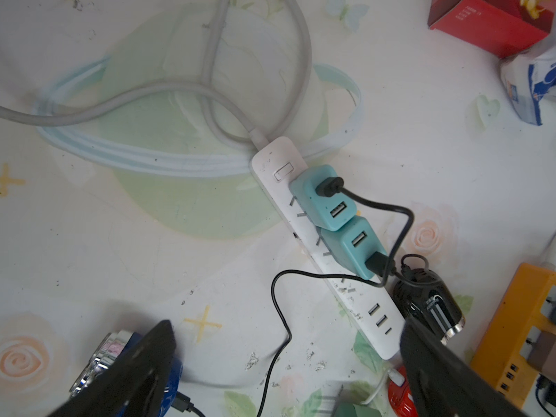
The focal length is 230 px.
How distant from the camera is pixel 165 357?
0.307ft

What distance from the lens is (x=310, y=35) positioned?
0.717 ft

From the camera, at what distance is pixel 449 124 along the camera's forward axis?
251mm

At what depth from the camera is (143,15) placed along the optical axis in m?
0.196

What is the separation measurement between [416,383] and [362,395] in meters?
0.219

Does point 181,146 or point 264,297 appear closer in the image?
point 181,146

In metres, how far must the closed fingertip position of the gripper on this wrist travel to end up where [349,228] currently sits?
0.087

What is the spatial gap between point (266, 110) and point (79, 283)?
8.24 inches

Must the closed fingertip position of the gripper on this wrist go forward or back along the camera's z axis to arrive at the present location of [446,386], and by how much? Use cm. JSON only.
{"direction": "back", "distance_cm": 2.7}

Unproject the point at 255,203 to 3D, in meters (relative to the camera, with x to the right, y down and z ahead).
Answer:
(-0.021, -0.005, 0.221)

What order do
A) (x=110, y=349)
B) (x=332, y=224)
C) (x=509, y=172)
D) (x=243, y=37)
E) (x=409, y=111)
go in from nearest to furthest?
(x=332, y=224)
(x=110, y=349)
(x=243, y=37)
(x=409, y=111)
(x=509, y=172)

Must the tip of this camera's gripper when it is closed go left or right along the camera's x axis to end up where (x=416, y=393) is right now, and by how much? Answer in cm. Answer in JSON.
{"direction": "right", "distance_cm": 4.6}

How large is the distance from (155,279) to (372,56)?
28.9cm

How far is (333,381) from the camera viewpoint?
0.248 m

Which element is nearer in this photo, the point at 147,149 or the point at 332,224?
the point at 332,224

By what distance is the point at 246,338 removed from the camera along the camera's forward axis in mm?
229

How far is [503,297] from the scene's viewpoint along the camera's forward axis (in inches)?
10.96

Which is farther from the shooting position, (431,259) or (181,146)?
(431,259)

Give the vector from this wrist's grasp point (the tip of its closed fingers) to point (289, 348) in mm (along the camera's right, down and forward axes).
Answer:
(6, 83, 141)

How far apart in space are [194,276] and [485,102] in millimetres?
364

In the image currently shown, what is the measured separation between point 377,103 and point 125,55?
0.232m

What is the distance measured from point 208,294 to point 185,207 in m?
0.077

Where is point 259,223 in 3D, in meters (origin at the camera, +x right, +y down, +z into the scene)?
(-0.018, 0.013, 0.223)

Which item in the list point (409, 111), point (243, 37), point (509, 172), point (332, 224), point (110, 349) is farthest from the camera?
point (509, 172)

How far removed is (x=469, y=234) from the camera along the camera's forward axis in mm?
266

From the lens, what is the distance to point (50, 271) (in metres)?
0.199

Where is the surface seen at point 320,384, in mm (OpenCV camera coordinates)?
(45, 171, 246)
